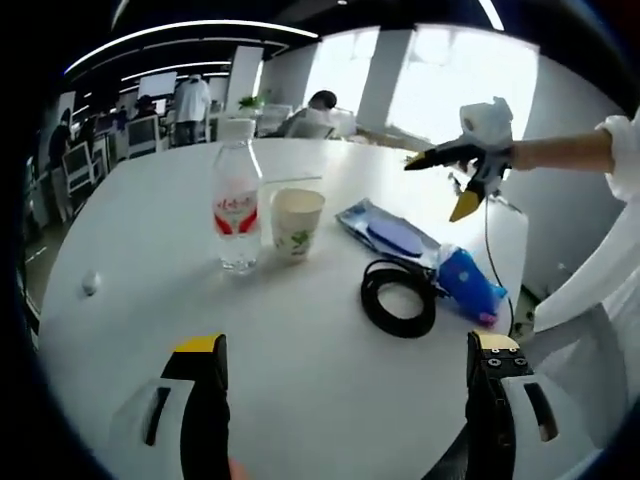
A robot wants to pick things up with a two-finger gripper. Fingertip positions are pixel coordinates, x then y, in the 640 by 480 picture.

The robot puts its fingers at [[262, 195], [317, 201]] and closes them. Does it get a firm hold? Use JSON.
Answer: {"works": false, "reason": "misses"}

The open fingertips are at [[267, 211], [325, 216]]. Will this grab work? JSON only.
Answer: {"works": true}

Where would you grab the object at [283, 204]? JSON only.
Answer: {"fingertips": [[264, 213], [327, 226]]}

